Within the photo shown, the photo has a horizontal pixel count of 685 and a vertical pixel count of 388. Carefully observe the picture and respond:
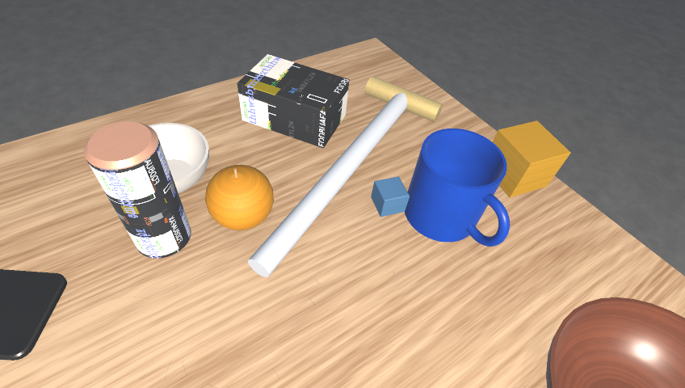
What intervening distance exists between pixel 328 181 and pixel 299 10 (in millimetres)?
1973

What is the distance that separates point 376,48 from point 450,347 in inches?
19.82

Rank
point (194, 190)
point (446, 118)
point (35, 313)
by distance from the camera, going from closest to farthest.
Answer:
point (35, 313)
point (194, 190)
point (446, 118)

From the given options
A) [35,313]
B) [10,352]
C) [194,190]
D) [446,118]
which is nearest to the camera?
[10,352]

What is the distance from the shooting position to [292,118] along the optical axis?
1.628 ft

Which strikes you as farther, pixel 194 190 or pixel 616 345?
pixel 194 190

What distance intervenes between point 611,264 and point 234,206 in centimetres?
40.2

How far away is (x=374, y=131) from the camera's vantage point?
505 millimetres

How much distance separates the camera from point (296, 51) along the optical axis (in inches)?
74.09

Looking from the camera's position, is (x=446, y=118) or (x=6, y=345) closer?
(x=6, y=345)

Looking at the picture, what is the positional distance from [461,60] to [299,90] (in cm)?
167.7

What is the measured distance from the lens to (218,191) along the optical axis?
382 millimetres

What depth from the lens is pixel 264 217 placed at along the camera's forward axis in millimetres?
404

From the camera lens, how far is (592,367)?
0.354 metres

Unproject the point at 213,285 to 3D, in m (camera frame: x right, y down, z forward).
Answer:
(-0.122, 0.087, 0.380)

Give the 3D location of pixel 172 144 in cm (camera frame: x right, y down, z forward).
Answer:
(-20.1, -5.9, 47.3)

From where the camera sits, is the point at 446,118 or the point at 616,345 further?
the point at 446,118

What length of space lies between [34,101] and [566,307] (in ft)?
6.014

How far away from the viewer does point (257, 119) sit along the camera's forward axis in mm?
522

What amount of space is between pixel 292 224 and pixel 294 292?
0.218 ft

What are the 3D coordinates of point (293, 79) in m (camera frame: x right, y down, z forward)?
(-0.061, -0.144, 0.504)

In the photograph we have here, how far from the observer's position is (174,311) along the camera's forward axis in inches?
14.22

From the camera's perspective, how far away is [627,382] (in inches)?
13.74
